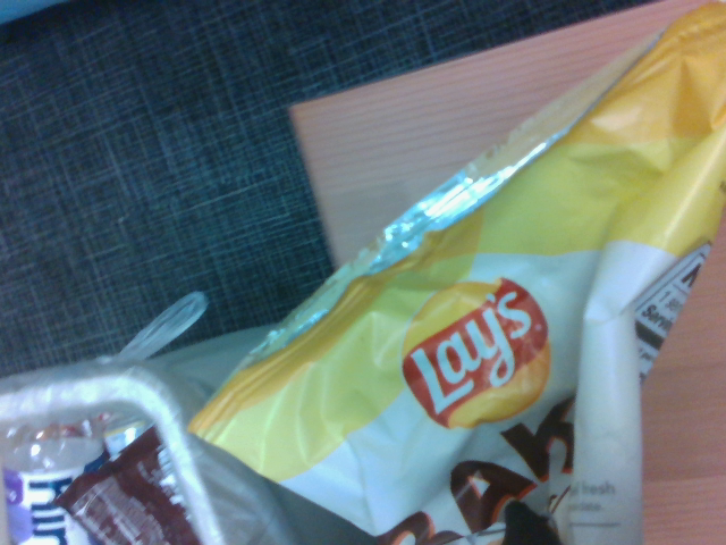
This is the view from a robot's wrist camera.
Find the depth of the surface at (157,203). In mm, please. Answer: About 849mm.
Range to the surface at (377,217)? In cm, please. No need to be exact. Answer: Roughly 25cm.
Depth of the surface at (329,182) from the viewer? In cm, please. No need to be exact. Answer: Maybe 26cm.
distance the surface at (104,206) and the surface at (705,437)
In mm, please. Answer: It comes to 784mm.
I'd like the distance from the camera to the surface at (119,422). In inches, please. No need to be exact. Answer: Depth: 19in.
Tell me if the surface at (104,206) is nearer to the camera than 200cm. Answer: yes
